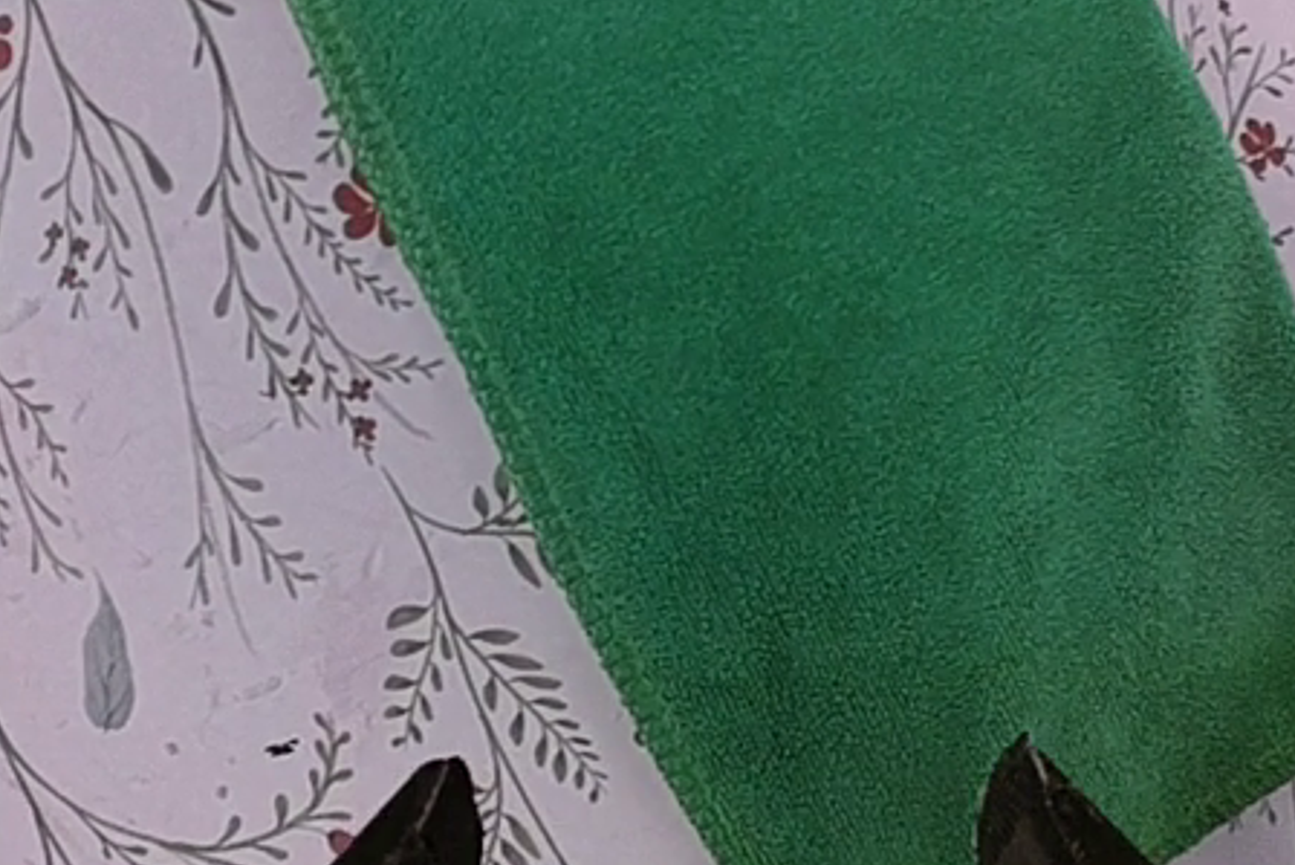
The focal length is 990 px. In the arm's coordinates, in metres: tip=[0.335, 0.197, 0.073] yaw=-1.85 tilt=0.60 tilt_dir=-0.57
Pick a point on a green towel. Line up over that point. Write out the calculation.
Green towel: at (807, 177)
Going straight down, the gripper lands at: (663, 676)
Gap right in the picture ≈ 0.027 m
Gap up in the picture ≈ 0.081 m
Picture right, in the arm's axes = (cos(yaw), sin(yaw)) = (cos(-1.85), sin(-1.85)) = (-0.276, -0.961)
Picture up, in the arm's axes = (-sin(yaw), cos(yaw)) = (0.961, -0.276)
Move = gap right · picture right + gap up · picture up = 0.027 · (-0.276, -0.961) + 0.081 · (0.961, -0.276) = (0.070, -0.048) m
Target = tip + move = (0.335, 0.197) + (0.070, -0.048) = (0.405, 0.149) m
Distance to move = √(0.070² + (-0.048)²) = 0.085 m
Lined up before moving (within 0.02 m)? 0.085 ≥ 0.02, so no
